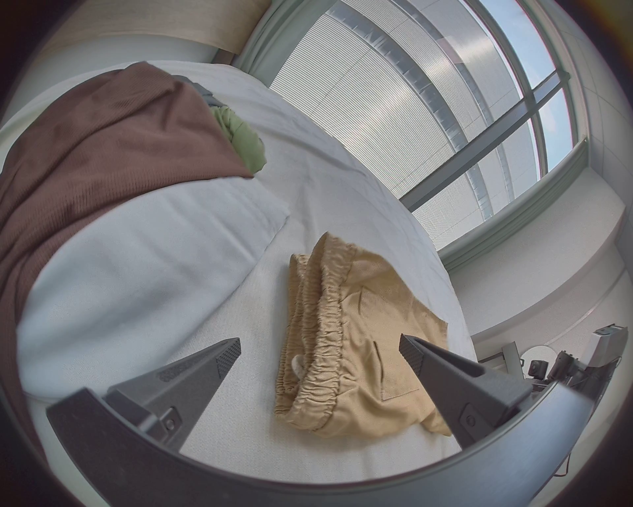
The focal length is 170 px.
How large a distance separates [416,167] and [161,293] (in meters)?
1.55

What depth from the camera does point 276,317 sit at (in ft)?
0.48

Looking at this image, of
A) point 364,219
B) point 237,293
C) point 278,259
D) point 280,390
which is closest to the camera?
point 280,390

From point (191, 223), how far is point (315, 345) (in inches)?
4.84

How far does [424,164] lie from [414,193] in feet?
0.82

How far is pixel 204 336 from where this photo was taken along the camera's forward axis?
103 millimetres

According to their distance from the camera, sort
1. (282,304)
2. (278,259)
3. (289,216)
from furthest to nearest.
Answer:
1. (289,216)
2. (278,259)
3. (282,304)

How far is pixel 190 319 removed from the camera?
0.311 ft

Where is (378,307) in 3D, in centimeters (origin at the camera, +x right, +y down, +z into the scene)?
(8.2, 7.0, 21.4)

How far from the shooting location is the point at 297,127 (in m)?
0.50

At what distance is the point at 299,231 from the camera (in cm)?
22.9

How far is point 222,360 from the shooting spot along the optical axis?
2.72 inches

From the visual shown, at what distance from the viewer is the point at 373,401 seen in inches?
4.16

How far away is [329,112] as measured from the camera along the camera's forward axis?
2.925 feet

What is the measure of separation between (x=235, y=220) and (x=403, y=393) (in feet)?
0.76

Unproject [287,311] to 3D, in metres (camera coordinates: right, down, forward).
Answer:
(-0.027, 0.055, 0.158)

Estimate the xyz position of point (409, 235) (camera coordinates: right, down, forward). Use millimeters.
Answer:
(415, -84, 706)

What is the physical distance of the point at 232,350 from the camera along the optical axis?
8.0cm

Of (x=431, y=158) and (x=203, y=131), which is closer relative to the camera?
(x=203, y=131)

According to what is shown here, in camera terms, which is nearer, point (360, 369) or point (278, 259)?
point (360, 369)

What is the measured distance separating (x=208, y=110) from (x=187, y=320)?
230 mm

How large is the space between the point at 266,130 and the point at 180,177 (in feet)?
1.04

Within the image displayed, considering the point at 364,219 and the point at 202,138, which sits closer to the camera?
the point at 202,138
